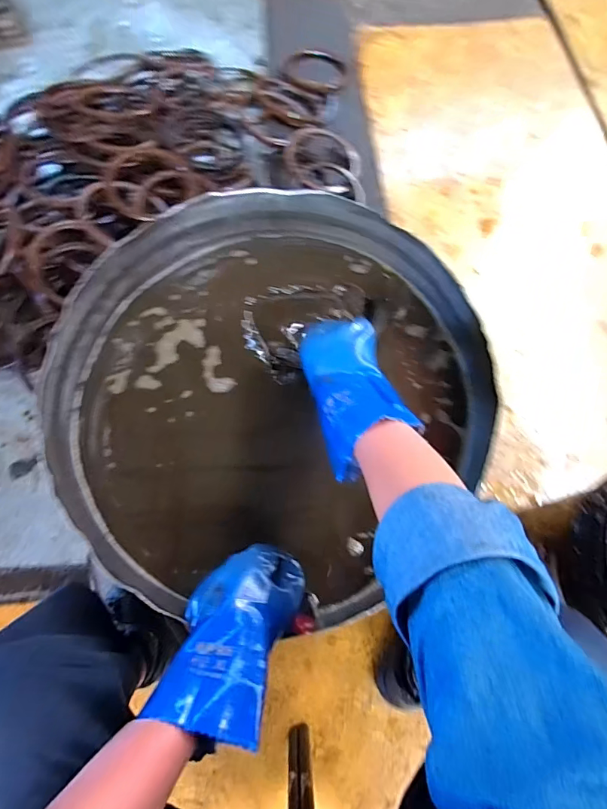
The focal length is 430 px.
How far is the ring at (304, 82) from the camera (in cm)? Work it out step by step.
Edge pixels: (284, 61), (345, 82)
Actual size ≈ 18.9 cm
Size in pixels = sqrt((345 - 284)^2 + (82 - 61)^2) = 65 px
Distance from the camera = focal length * actual size / size in pixels = 430 * 18.9 / 65 = 125.0 cm
